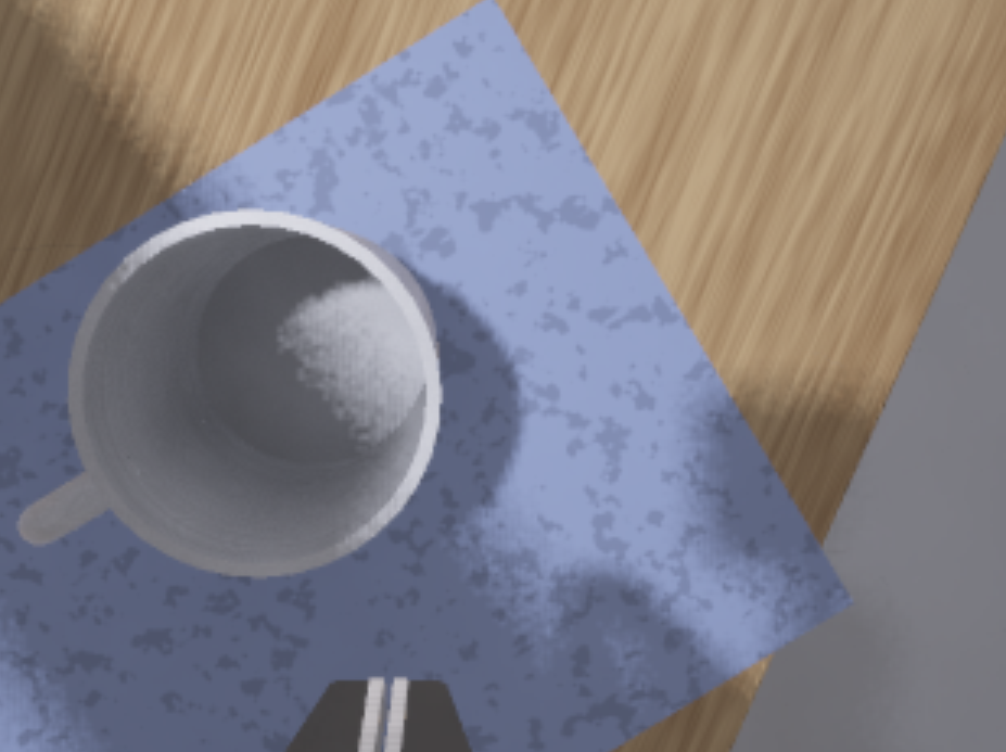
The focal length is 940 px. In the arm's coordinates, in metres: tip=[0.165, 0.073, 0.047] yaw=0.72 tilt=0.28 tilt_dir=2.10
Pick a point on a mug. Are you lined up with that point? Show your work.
Mug: at (249, 395)
Spot straight below the gripper: (409, 488)
Error right in the image ~ -0.051 m
Error up in the image ~ 0.006 m
Image right, in the arm's axes = (cos(yaw), sin(yaw)) = (cos(0.72), sin(0.72)) = (0.752, 0.659)
Image up, in the arm's axes = (-sin(yaw), cos(yaw)) = (-0.659, 0.752)
Move = error right * image right + error up * image up = -0.051 * (0.752, 0.659) + 0.006 * (-0.659, 0.752) = (-0.042, -0.029) m
Target = tip + move = (0.165, 0.073) + (-0.042, -0.029) = (0.123, 0.044) m
Distance to move = sqrt((-0.042)**2 + (-0.029)**2) = 0.051 m
Lined up (within 0.02 m)? 0.051 >= 0.02, so no
